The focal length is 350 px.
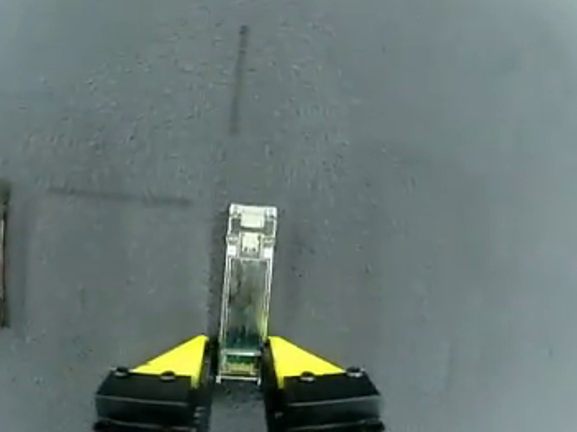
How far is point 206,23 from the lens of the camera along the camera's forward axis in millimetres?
116

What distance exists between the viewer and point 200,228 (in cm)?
11.0

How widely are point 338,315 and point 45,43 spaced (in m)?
0.16

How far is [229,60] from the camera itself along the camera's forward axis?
0.381ft

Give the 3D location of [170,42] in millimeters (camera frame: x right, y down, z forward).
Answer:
(-43, -65, 113)

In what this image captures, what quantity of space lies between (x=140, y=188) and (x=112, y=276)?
0.102ft

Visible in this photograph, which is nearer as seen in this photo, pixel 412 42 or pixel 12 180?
pixel 12 180

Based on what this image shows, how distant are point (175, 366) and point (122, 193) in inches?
2.34

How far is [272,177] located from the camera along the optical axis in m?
0.12

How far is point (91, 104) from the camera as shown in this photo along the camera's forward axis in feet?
0.35

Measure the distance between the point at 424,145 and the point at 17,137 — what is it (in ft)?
0.52

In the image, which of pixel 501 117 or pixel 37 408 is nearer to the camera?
pixel 37 408

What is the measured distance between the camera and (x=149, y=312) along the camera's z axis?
10.5 cm

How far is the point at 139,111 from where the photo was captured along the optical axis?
0.358 feet

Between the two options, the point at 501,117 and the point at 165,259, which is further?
the point at 501,117

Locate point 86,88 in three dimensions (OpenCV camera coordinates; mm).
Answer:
(-73, -48, 106)

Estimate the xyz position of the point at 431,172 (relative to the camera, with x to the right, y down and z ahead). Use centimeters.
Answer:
(5.5, -1.6, 12.6)

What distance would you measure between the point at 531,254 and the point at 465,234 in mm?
45

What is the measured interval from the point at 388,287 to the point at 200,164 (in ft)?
0.26

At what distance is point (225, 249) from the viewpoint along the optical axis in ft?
0.37

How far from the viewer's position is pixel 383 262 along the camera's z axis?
12.0cm
